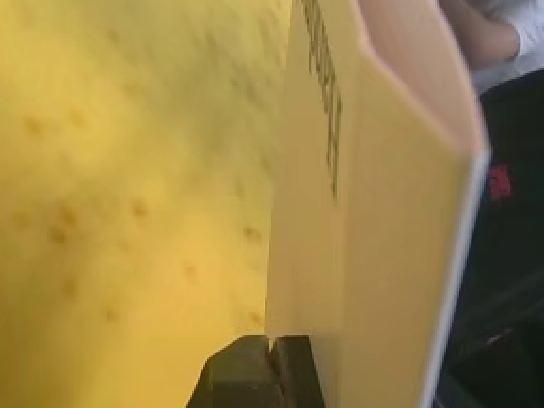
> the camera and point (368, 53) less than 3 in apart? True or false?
true
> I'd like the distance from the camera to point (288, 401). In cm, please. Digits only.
6.8
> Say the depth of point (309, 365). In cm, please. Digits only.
7.2
